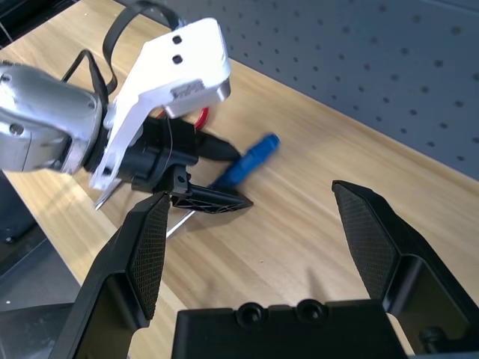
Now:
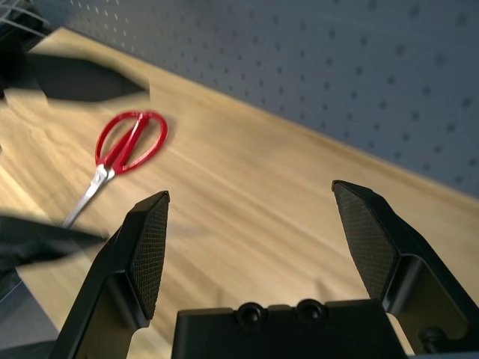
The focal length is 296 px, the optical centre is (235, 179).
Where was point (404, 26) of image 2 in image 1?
out of view
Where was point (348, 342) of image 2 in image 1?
on the gripper
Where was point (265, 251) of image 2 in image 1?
[326, 250]
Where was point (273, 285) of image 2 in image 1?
[334, 288]
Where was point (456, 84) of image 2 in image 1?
out of view
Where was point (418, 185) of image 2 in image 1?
out of view
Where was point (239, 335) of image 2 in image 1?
on the gripper
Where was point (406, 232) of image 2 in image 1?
on the gripper
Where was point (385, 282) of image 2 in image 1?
on the gripper
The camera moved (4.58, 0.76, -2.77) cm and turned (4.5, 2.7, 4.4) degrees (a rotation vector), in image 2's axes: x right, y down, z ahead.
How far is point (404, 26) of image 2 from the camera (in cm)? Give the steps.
Same point in image 1: out of view, so can't triangulate
Estimated depth ≈ 20.7 cm
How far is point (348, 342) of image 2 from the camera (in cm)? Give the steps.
Same point in image 1: it moves with the camera, so can't triangulate
Estimated depth ≈ 5.6 cm
